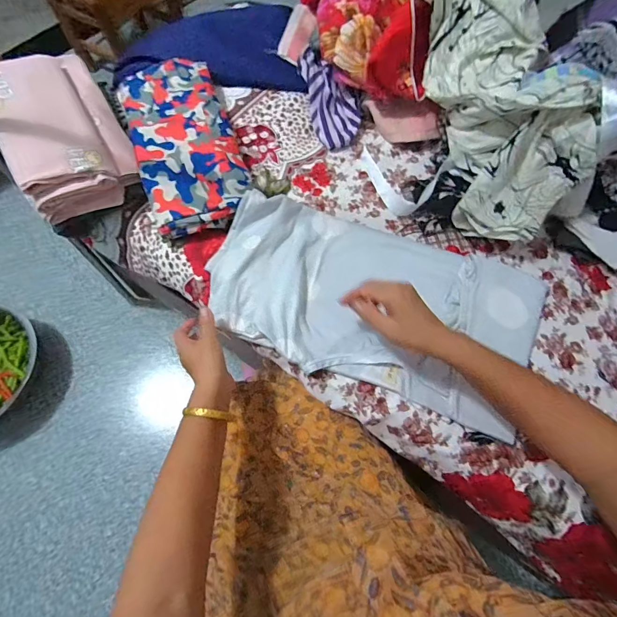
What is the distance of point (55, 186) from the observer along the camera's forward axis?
480 millimetres

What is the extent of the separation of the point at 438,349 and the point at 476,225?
25.6 cm

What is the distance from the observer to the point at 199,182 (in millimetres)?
535

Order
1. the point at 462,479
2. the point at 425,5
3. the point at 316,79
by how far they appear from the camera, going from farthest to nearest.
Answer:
1. the point at 316,79
2. the point at 425,5
3. the point at 462,479

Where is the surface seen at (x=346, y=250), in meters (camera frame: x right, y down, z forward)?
(0.059, -0.092, 0.555)

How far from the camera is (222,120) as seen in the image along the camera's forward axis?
57.5 cm

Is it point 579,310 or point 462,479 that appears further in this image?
point 579,310

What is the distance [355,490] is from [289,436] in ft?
0.378

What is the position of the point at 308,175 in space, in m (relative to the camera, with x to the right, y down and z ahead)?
(0.000, -0.227, 0.603)

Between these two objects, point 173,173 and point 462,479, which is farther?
point 173,173

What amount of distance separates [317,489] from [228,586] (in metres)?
0.152

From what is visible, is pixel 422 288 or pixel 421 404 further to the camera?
pixel 422 288

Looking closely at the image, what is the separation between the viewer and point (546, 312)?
0.530 metres

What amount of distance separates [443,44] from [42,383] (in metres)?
1.134

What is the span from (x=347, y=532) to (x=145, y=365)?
73.3cm

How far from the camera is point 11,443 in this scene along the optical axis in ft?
2.796

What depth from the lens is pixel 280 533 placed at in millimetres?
457

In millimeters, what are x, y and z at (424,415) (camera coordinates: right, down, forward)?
(153, 142, 468)

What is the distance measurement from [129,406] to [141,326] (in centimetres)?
22.0

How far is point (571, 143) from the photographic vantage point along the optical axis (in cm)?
47.2

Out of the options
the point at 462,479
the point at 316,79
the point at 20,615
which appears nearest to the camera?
the point at 462,479

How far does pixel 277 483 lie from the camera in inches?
19.14

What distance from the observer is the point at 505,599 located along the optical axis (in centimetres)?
25.7
